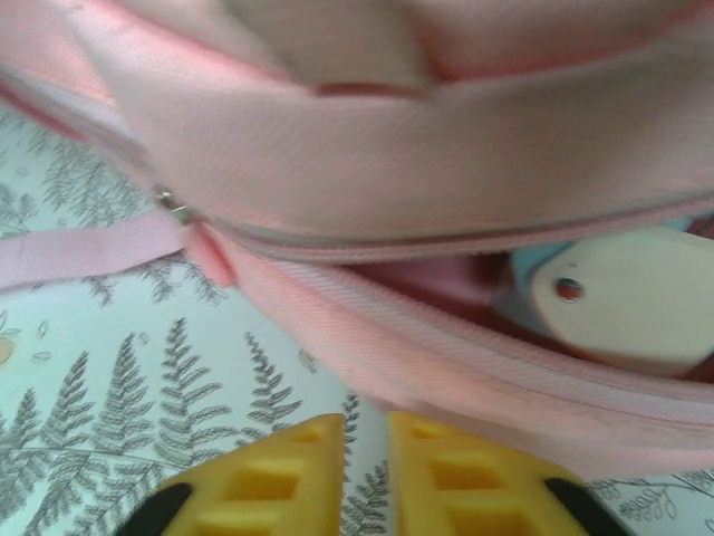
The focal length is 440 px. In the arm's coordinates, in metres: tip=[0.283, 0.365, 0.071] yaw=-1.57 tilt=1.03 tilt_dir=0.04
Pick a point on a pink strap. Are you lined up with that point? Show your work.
Pink strap: pixel (65, 254)
Going straight down, the gripper lands at: (376, 474)
Offset right in the image ≈ -0.130 m
Offset up in the image ≈ 0.088 m
Image right, in the arm's axes = (cos(yaw), sin(yaw)) = (cos(-1.57), sin(-1.57)) = (0.001, -1.000)
Image up, in the arm's axes = (-sin(yaw), cos(yaw)) = (1.000, 0.001)
Move = offset right · image right + offset up · image up = -0.130 · (0.001, -1.000) + 0.088 · (1.000, 0.001) = (0.088, 0.130) m
Goal = tip + move = (0.283, 0.365) + (0.088, 0.130) = (0.371, 0.495) m
Length of the move = √(0.088² + 0.130²) = 0.157 m
Lined up (within 0.02 m)? 0.157 ≥ 0.02, so no
